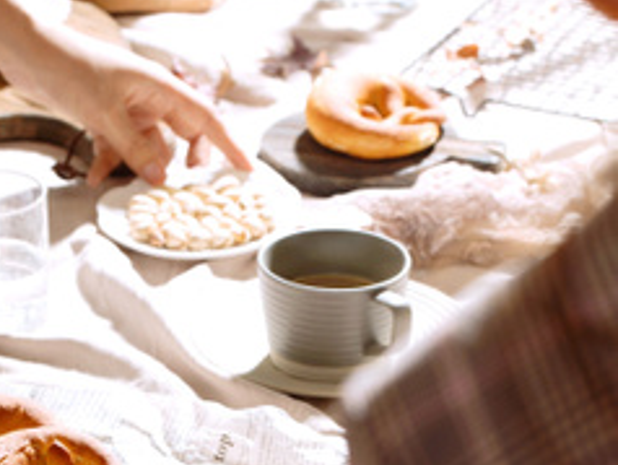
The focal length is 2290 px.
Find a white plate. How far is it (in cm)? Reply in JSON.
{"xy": [185, 177], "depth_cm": 170.0}
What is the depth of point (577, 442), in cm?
83.8
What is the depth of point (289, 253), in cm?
146.7
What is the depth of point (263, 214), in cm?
162.2
